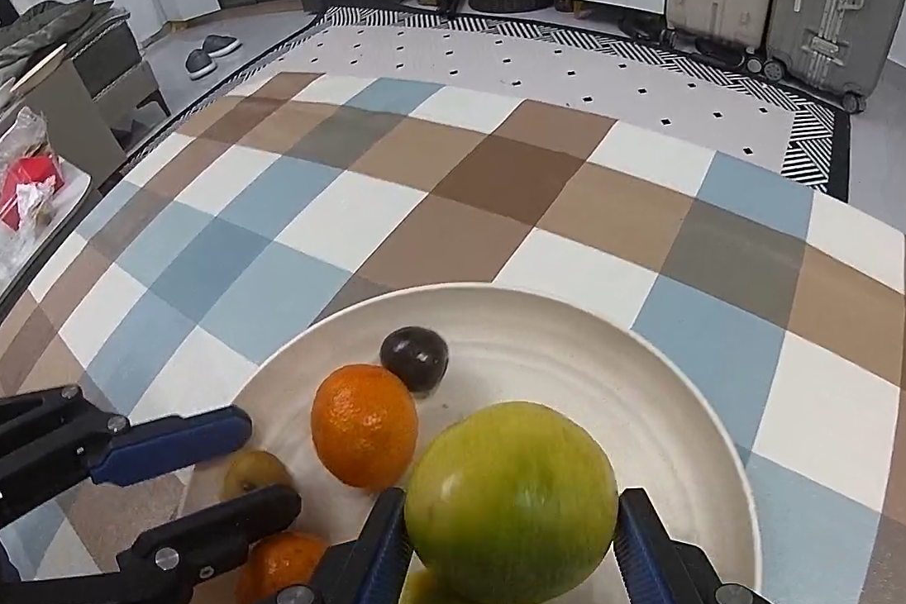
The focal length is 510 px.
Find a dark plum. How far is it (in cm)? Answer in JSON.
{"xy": [415, 358], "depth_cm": 20.4}
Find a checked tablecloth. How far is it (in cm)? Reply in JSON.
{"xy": [489, 178], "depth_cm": 31.1}
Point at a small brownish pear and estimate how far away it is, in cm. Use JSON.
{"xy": [254, 472], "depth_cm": 18.0}
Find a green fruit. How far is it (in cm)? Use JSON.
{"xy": [512, 502], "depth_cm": 10.3}
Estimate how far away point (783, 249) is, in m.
0.270
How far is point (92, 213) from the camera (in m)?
0.359
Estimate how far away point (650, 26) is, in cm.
146.1
